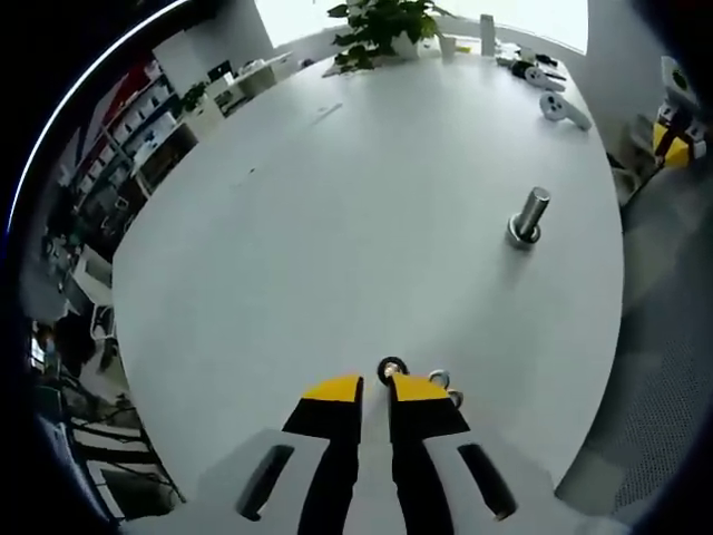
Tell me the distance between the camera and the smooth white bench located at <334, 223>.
Maybe 27.0 centimeters.
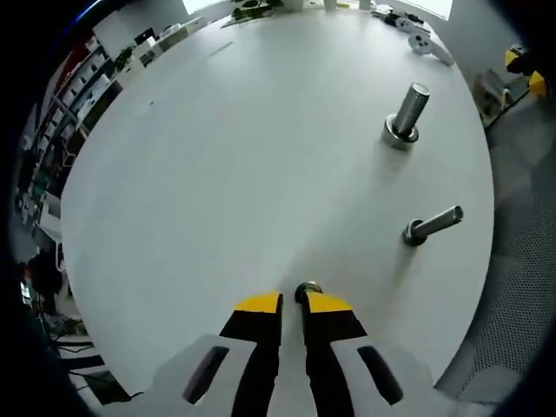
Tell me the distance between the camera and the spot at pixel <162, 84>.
Maybe 28.0 centimeters.
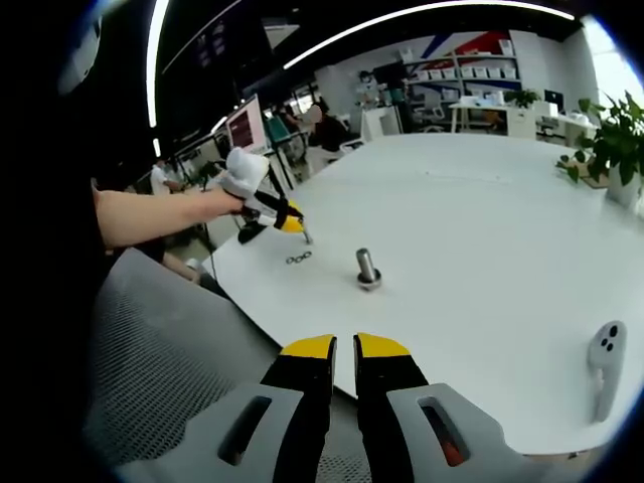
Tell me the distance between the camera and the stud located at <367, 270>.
Maybe 30.4 centimeters.
